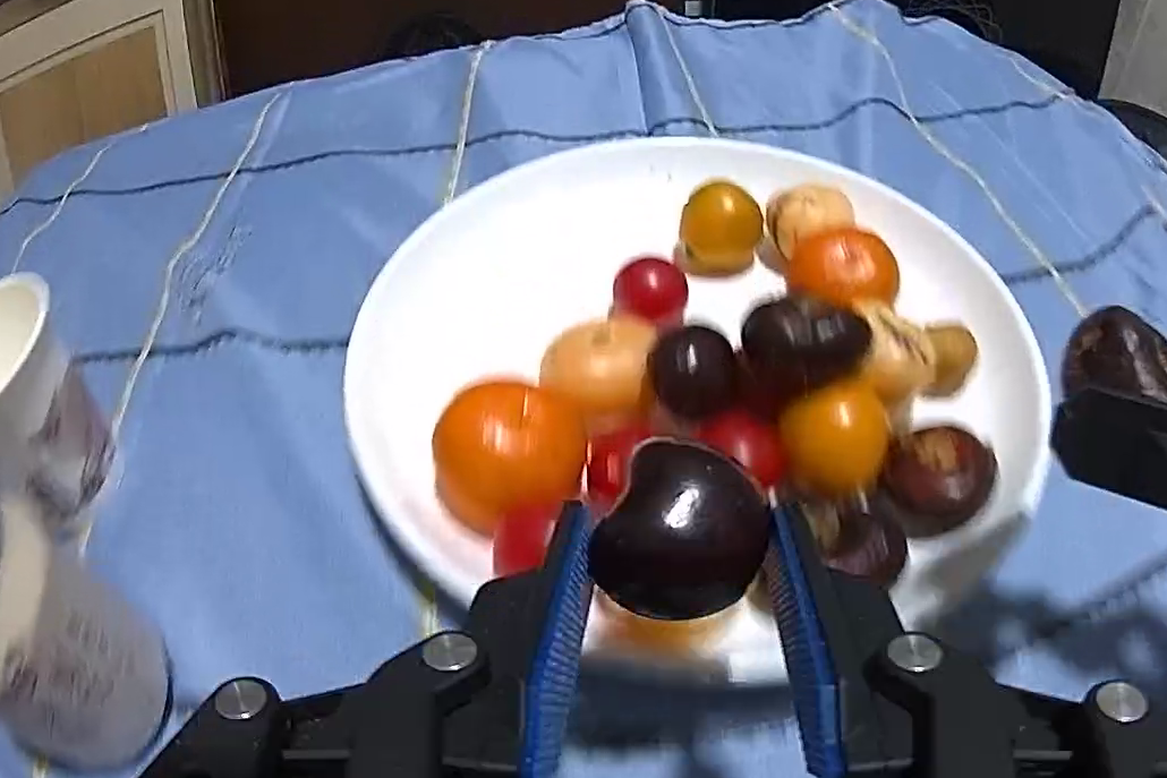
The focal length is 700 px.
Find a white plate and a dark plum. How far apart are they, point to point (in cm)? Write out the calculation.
White plate: at (418, 330), depth ≈ 25.4 cm
Dark plum: at (679, 528), depth ≈ 10.9 cm
Gap across the image ≈ 10.6 cm
Depth gap = 25.4 - 10.9 = 14.5 cm
Total distance = √(gap across the image² + depth gap²) = √(10.6² + 14.5²) = 18.0 cm
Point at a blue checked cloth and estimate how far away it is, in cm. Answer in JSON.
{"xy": [260, 194], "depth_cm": 35.4}
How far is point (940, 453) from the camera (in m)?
0.21
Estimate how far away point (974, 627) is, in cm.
20.4
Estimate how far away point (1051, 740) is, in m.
0.06
